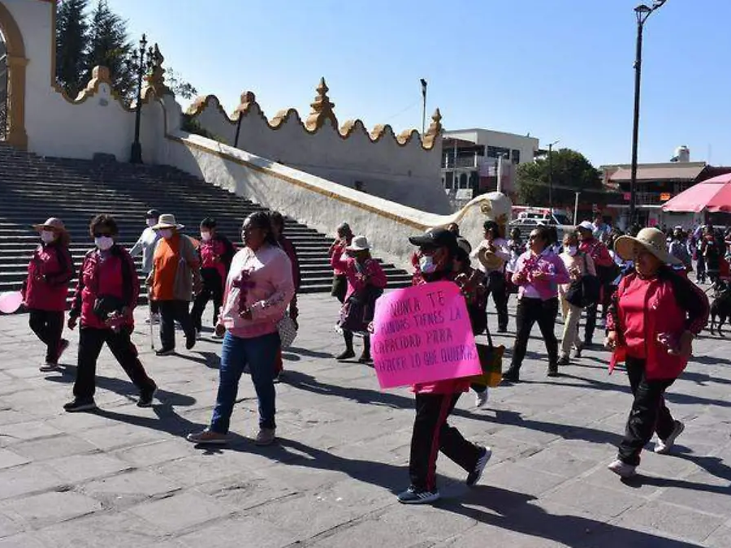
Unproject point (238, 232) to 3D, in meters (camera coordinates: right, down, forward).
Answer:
(-2.82, -0.92, 17.74)

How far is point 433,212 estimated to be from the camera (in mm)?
32868

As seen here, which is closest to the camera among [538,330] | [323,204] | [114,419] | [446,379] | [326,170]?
[446,379]

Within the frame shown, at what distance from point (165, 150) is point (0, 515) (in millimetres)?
21107

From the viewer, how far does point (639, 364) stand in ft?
16.7

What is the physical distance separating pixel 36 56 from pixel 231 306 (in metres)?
20.5

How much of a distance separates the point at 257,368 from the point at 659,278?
101 inches

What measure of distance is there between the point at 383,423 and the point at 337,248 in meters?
3.10

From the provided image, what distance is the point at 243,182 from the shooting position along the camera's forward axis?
2110 cm

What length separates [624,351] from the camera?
515 cm

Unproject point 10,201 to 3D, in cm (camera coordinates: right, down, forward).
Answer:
(-735, -150, 1631)

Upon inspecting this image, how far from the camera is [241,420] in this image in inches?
236

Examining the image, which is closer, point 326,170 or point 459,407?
point 459,407

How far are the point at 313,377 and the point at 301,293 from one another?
7.05 m

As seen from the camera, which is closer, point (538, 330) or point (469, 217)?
point (538, 330)

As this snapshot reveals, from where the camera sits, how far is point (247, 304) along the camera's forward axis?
16.9 ft

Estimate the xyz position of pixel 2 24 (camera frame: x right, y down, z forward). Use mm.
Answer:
(-10223, -7037, 22214)

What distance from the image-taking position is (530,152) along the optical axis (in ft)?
250

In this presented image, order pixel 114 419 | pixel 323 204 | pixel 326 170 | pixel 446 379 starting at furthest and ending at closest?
pixel 326 170
pixel 323 204
pixel 114 419
pixel 446 379

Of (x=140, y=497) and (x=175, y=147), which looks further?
(x=175, y=147)

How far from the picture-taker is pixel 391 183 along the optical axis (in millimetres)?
31562

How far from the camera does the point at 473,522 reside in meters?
4.19

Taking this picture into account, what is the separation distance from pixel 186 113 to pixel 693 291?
72.8 feet
